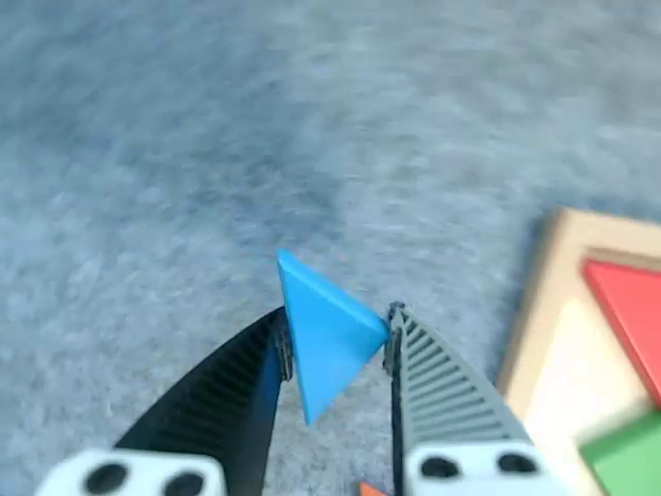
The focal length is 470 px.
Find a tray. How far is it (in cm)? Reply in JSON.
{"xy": [537, 316], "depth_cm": 14.9}
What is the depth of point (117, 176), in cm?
14.3
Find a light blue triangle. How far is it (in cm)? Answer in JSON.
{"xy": [325, 334], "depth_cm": 12.0}
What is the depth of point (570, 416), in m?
0.166
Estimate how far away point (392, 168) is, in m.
0.143
